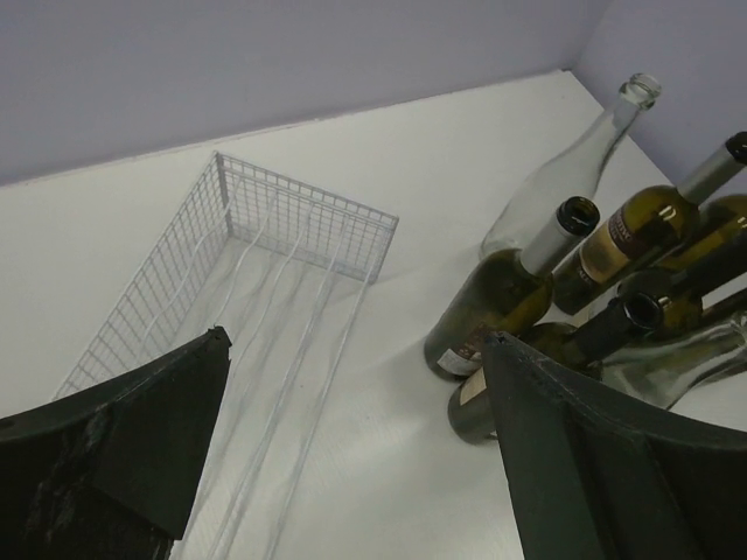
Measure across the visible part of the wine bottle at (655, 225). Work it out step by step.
Physical span ≈ 7.0 cm
Endpoints: (635, 194), (671, 250)
Span in pixels = √((671 - 635)² + (250 - 194)²) = 67 px
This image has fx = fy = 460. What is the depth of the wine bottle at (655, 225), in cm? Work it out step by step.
Depth = focal length · physical span / span in pixels = 460 · 7.0 / 67 = 48.1 cm
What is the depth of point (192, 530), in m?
0.431
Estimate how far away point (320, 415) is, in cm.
50.3
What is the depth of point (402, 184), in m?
0.686
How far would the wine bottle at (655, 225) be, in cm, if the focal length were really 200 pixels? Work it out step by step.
Depth = focal length · physical span / span in pixels = 200 · 7.0 / 67 = 20.9 cm
